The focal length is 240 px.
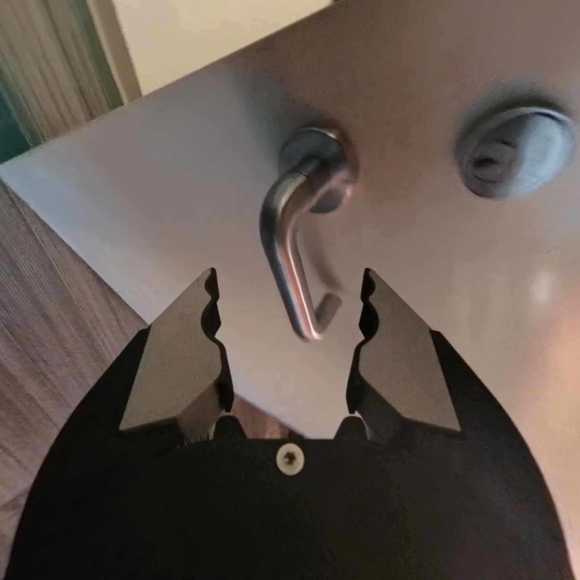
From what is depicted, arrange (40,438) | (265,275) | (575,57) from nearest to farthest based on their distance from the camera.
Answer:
(575,57) → (265,275) → (40,438)

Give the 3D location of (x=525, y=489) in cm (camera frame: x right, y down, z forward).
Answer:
(4.7, 4.0, 4.9)

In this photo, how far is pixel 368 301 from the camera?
4.01 inches

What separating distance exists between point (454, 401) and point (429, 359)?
0.01m

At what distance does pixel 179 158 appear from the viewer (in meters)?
0.23

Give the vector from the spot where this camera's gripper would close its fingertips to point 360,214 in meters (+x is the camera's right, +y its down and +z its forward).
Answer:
(0.054, -0.043, 0.034)

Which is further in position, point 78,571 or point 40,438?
point 40,438

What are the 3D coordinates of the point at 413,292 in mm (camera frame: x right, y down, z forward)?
(105, 2, 206)

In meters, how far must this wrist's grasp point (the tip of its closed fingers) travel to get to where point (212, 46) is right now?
0.71

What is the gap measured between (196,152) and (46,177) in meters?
0.31

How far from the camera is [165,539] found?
1.57 inches

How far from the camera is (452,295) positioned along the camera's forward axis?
19.4 cm

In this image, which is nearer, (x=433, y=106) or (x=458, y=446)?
(x=458, y=446)

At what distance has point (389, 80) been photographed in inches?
5.22

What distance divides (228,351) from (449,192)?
0.43 meters

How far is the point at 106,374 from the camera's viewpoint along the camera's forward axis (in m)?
0.07

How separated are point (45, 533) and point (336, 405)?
44.1cm

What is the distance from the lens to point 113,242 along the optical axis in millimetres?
396

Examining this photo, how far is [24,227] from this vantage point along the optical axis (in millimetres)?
654

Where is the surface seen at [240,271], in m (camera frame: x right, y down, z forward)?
(-0.061, -0.023, 0.299)

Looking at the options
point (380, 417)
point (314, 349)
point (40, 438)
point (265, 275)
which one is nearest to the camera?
point (380, 417)

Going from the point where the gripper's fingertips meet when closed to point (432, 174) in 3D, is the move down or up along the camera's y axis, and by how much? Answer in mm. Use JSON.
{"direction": "up", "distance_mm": 56}

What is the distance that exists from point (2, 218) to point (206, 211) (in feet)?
2.44

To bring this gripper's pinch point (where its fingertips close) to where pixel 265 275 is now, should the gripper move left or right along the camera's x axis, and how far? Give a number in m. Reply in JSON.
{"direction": "left", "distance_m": 0.028}

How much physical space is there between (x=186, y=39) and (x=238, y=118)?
2.180ft

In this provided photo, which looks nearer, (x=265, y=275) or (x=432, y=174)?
(x=432, y=174)

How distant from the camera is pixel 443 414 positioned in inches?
2.43
